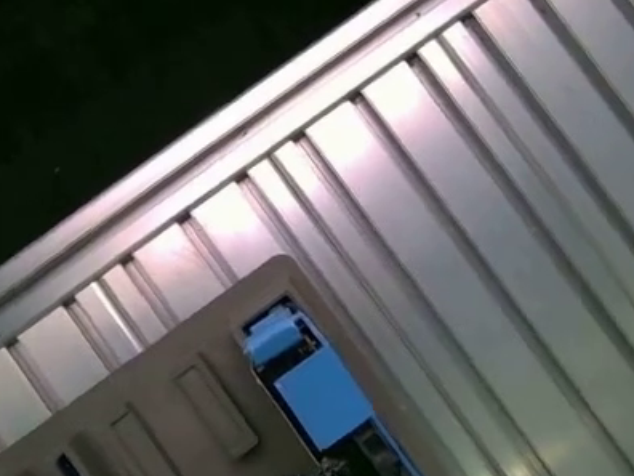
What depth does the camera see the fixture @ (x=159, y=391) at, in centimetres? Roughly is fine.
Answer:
34 cm
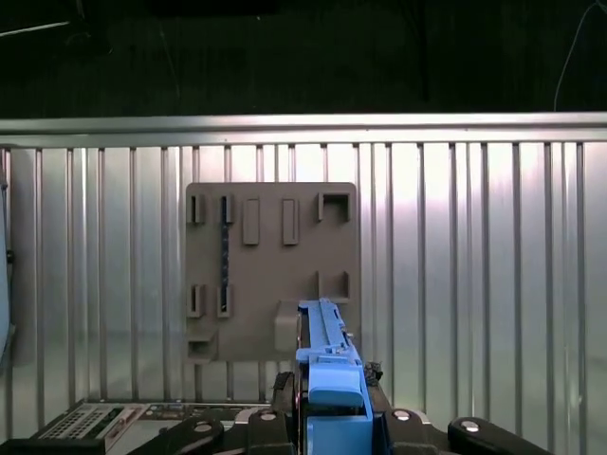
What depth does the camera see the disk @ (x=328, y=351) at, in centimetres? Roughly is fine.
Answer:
15 cm
